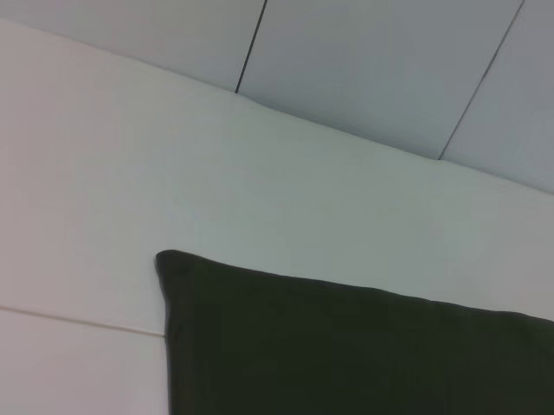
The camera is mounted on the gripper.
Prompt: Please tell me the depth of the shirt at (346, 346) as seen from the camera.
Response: Approximately 36.2 centimetres.

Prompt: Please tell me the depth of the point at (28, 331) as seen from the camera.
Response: Approximately 27.9 centimetres.

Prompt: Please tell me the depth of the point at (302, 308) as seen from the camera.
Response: Approximately 38.2 centimetres.

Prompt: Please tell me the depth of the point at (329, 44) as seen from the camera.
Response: Approximately 78.6 centimetres.

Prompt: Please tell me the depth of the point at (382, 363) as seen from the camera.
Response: Approximately 36.0 centimetres.

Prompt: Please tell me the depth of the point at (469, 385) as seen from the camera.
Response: Approximately 37.6 centimetres.

